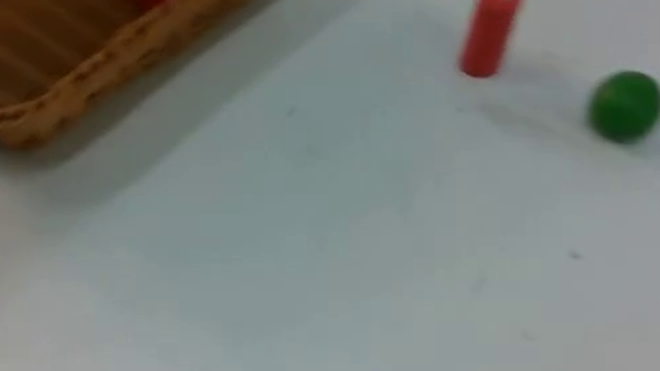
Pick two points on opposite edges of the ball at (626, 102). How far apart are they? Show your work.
Real size ≈ 4.4 cm
Edges: (614, 142), (637, 72)
Size in the image = √((637 − 614)² + (142 − 72)²) = 74 px
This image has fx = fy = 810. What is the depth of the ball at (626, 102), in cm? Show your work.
Distance from the camera = focal length × real size ÷ size in the image = 810 × 4.4 ÷ 74 = 48.2 cm
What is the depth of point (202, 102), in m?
0.539
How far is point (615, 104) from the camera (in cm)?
49.9
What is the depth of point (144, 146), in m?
0.514
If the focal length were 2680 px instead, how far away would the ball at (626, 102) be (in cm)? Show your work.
Distance from the camera = focal length × real size ÷ size in the image = 2680 × 4.4 ÷ 74 = 159.4 cm
